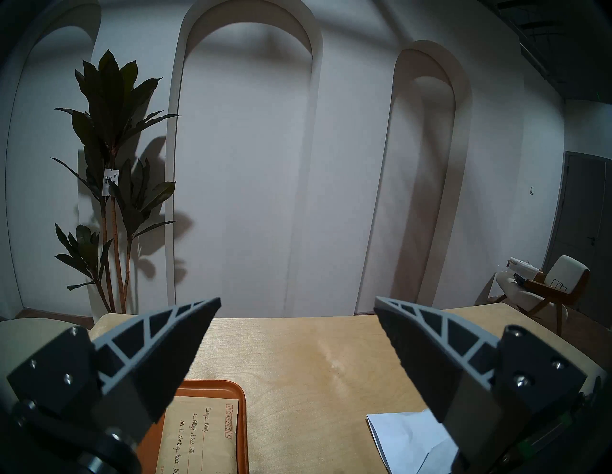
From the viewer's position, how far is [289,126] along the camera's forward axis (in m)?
1.458

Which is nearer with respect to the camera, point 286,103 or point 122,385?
point 122,385

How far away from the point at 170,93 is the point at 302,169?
2.813 feet

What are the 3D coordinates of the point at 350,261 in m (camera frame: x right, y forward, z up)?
(0.336, 1.623, -0.181)

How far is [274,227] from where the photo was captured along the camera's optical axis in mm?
1587

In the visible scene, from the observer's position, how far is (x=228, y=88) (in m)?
1.304

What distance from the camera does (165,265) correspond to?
1.284 metres

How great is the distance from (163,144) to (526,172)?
345.3 cm

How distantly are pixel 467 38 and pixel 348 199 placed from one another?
5.589ft

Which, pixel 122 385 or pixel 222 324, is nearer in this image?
pixel 122 385

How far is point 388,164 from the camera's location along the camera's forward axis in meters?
1.742

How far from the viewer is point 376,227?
1.840 m

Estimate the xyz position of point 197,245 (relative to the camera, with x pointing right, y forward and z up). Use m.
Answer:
(-0.685, 1.483, -0.062)

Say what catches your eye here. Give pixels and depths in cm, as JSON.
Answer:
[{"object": "envelope", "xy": [198, 437], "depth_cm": 22.7}]

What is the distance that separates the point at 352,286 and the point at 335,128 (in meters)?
1.075

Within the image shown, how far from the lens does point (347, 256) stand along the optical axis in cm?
160.8

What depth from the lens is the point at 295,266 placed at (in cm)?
159.2

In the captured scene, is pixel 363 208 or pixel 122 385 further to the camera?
pixel 363 208
